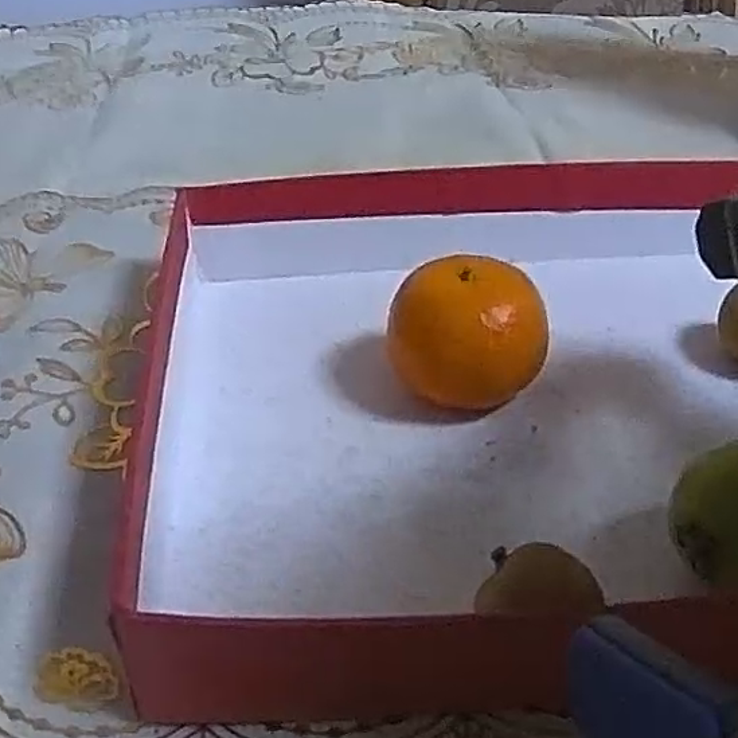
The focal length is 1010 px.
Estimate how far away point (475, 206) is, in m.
0.330
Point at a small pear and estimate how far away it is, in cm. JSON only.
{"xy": [537, 581], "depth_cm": 18.6}
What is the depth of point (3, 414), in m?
0.287
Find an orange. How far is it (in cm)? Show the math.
Pixel: (467, 332)
Endpoints: (386, 334), (550, 334)
Span in pixels = 550 - 386 = 164 px
True span: about 4.5 cm
Distance from the camera = focal length * true span / span in pixels = 1010 * 4.5 / 164 = 27.7 cm
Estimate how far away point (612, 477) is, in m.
0.244
